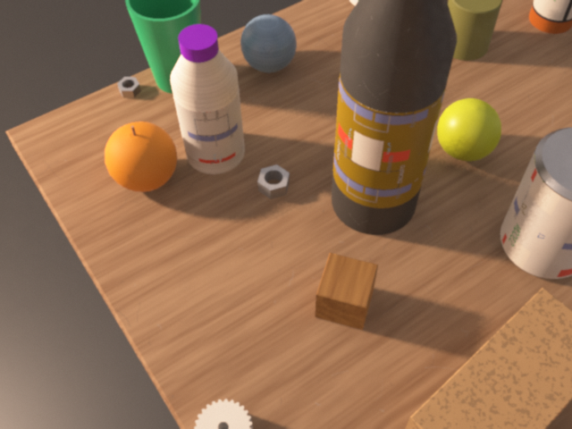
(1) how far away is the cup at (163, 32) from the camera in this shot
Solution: 59.9 cm
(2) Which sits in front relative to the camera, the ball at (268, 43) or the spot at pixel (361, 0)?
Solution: The spot at pixel (361, 0)
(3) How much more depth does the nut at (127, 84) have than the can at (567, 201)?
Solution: 21.4 cm
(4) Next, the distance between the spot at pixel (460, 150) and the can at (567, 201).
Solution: 14.0 cm
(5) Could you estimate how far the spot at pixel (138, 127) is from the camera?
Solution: 57.2 cm
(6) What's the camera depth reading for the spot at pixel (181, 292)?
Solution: 54.3 cm
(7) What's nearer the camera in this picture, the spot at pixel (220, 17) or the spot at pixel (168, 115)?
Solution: The spot at pixel (168, 115)
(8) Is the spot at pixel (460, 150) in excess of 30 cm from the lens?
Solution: Yes
